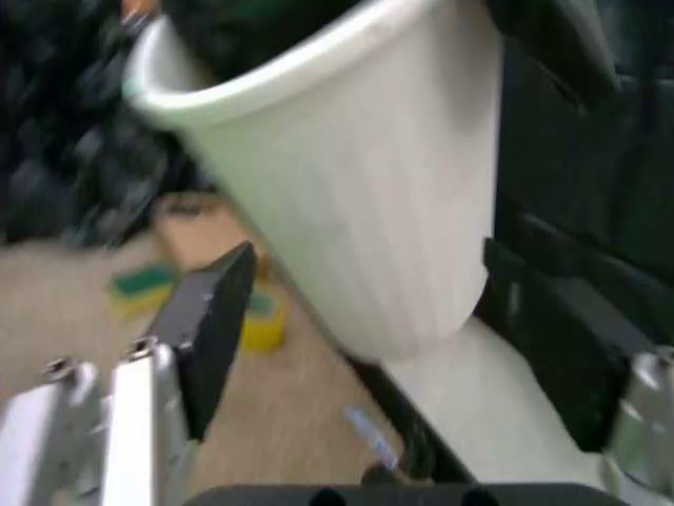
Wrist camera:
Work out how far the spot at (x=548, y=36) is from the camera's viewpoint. approx. 12.5 centimeters
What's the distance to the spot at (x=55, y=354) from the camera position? approx. 50.2 centimeters
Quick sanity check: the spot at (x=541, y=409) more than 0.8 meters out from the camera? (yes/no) no
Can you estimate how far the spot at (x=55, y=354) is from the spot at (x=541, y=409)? approx. 66.1 centimeters
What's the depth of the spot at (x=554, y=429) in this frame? approx. 38.0 centimeters
